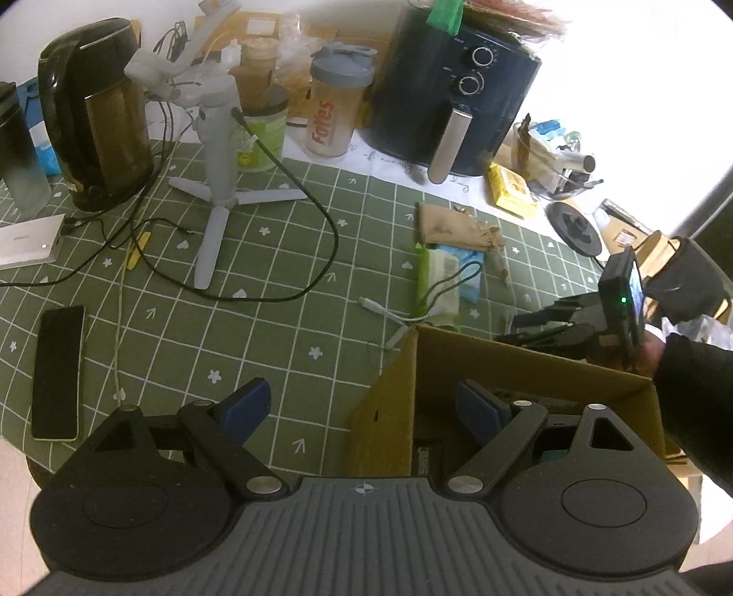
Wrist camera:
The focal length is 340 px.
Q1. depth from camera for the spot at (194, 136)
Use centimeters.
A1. 49.7 cm

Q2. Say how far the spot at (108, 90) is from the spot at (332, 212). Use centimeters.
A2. 36.0 cm

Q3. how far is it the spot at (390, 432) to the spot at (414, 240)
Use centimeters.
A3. 34.1 cm

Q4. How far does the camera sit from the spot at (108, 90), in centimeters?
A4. 25.8 cm

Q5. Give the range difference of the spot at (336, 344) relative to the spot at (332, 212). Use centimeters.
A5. -10.2 cm

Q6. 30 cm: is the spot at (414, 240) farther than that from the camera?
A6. yep

